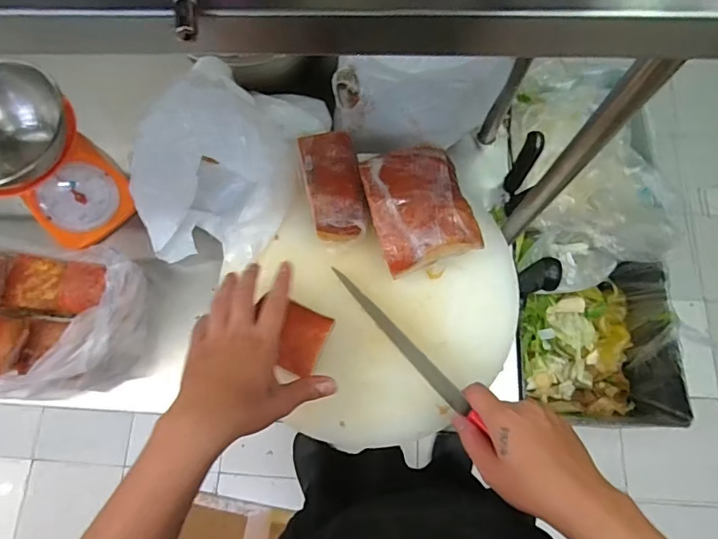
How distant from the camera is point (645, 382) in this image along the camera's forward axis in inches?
36.25

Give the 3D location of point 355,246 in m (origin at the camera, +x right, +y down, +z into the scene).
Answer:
(-0.005, -0.029, 0.577)

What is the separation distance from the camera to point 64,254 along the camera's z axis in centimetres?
63.1

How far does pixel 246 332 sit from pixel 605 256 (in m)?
0.729

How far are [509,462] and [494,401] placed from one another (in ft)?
0.187

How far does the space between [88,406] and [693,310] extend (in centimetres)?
163.4

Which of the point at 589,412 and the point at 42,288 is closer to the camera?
the point at 42,288

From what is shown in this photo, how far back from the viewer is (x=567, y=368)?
971mm

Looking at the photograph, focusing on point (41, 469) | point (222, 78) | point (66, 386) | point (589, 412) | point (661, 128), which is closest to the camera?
point (222, 78)

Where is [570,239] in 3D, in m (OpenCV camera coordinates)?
(0.400, -0.058, 0.896)

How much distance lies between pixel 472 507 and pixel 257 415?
0.201m

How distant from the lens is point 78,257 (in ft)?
2.052

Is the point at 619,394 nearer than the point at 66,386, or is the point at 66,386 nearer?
the point at 66,386

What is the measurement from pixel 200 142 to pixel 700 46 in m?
0.439

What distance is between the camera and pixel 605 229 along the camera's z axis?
34.53 inches

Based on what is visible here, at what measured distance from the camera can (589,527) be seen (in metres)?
0.363

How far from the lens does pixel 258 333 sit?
0.440 m

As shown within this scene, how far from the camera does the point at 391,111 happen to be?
579 millimetres

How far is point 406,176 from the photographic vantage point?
20.56 inches

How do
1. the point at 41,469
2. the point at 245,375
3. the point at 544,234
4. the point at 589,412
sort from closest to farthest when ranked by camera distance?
the point at 245,375
the point at 544,234
the point at 589,412
the point at 41,469

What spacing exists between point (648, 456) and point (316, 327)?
1432 mm

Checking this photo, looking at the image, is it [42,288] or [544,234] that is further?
[544,234]

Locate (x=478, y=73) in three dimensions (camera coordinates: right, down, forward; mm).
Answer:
(140, -231, 549)
